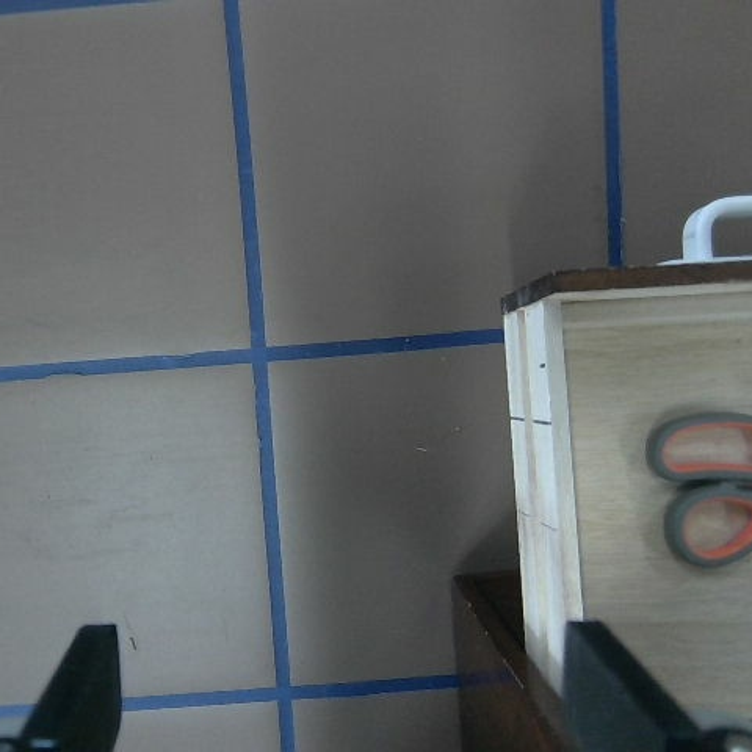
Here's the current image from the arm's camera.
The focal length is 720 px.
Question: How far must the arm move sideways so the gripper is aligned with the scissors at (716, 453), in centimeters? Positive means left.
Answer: -21.4

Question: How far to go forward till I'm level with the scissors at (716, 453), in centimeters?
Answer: 21.4

